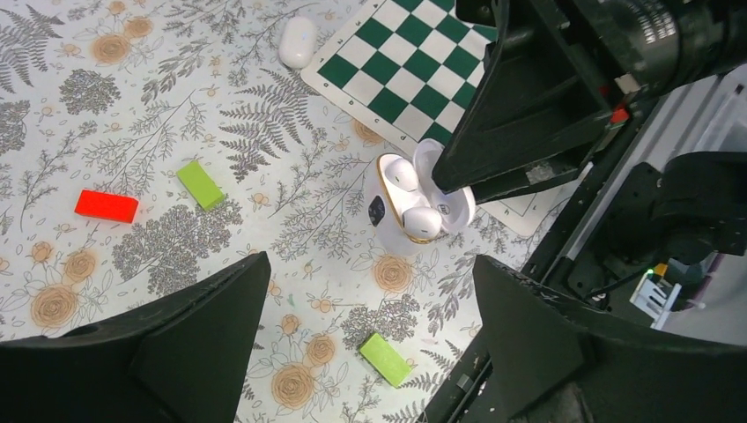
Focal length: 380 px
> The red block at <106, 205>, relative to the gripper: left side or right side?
left
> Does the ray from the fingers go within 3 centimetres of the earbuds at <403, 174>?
yes
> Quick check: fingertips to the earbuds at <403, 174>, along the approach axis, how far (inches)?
2.2
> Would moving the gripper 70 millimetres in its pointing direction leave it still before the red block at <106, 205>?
yes
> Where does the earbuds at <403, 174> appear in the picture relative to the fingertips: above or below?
above
